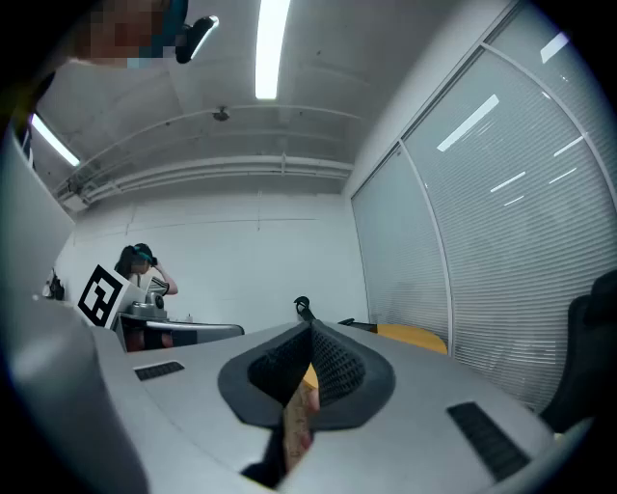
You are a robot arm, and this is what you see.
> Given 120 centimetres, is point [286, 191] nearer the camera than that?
nope
